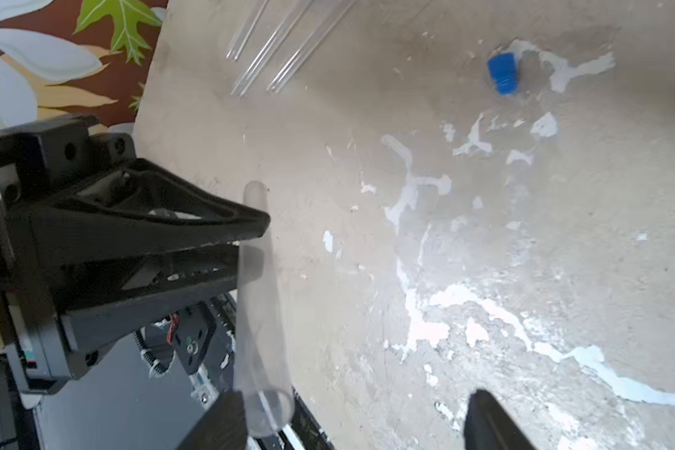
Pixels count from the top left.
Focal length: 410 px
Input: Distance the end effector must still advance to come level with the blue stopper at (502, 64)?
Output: 19.2 centimeters
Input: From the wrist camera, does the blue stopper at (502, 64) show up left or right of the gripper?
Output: Right
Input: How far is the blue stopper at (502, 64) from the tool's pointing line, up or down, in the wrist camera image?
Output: Up 3.5 centimeters
